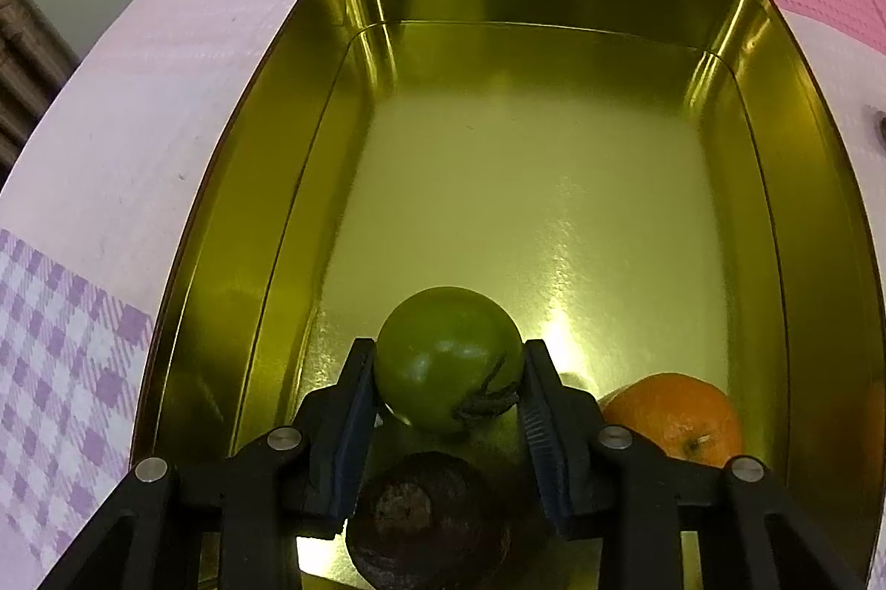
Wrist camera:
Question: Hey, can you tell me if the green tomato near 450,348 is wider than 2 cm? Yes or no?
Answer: yes

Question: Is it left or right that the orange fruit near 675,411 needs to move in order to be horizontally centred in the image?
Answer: left

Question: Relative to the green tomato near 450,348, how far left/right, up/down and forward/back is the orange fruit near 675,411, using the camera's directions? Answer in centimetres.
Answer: right by 5.1, down by 1.5, back by 0.9

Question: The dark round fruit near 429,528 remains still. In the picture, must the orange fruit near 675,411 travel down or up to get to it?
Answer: down

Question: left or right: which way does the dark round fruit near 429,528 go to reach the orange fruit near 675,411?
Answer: right

